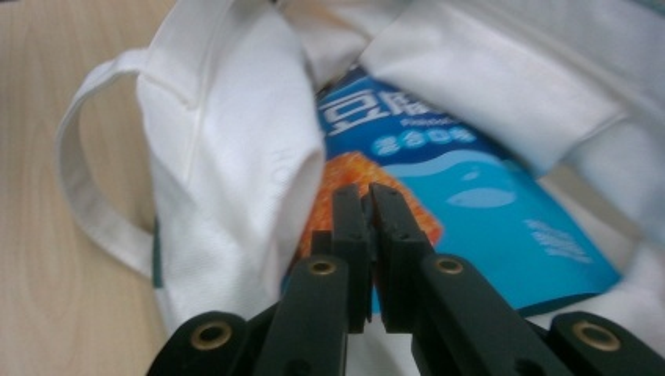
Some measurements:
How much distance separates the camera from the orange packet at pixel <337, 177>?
17.2 centimeters
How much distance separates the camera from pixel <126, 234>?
22.5 centimeters
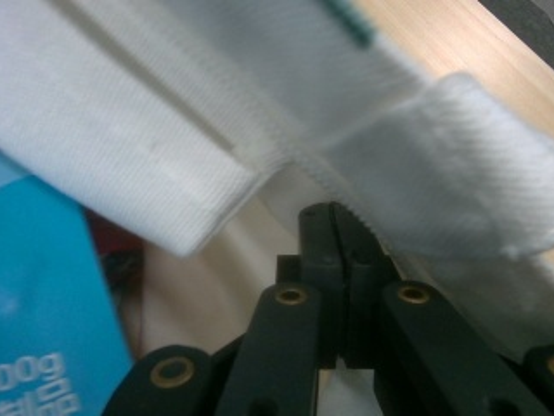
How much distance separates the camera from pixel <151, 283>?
18.6 centimeters
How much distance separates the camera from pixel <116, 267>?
18.5 centimeters
